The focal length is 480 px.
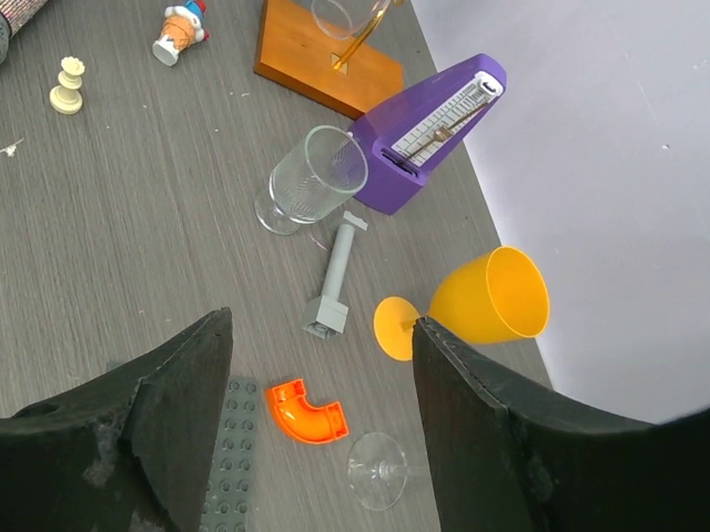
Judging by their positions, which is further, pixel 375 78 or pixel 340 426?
pixel 375 78

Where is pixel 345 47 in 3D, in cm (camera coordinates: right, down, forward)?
(-1.3, -28.8, 63.0)

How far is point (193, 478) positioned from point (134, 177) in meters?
0.382

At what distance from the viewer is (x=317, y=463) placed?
44.5 cm

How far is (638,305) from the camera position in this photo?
2.051 feet

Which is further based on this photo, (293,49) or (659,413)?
(659,413)

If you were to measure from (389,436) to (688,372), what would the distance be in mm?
379

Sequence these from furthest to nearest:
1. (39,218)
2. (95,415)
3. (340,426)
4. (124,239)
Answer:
(340,426), (124,239), (39,218), (95,415)

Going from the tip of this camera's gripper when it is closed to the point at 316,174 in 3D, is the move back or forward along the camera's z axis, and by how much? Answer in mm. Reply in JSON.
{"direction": "forward", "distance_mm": 256}

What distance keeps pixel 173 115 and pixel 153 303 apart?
0.195m

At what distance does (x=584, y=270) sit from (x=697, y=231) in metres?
0.137

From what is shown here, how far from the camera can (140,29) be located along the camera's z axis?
0.479 meters

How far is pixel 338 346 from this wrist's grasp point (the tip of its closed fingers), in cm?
35.8

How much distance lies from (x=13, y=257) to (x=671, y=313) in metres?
0.694

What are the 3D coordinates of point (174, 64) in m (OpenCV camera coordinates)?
(-0.188, -0.210, 0.489)

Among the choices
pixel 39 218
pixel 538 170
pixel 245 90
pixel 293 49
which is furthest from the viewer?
pixel 538 170

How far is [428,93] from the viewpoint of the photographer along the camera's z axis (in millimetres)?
501

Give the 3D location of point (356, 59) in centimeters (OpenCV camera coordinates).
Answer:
(0.1, -27.4, 63.6)

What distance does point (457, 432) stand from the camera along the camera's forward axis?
0.098 metres

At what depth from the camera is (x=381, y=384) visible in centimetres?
51.8

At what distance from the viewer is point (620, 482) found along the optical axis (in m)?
0.050

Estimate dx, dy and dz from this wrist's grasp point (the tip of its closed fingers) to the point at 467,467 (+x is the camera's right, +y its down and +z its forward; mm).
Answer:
(32, 21, -58)

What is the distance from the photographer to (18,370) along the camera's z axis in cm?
32.9

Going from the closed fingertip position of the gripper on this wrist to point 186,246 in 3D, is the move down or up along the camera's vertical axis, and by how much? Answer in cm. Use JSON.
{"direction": "up", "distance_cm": 3.5}

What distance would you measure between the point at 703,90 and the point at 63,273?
0.678 m

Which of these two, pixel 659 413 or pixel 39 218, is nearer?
pixel 39 218

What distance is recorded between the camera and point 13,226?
0.356 metres
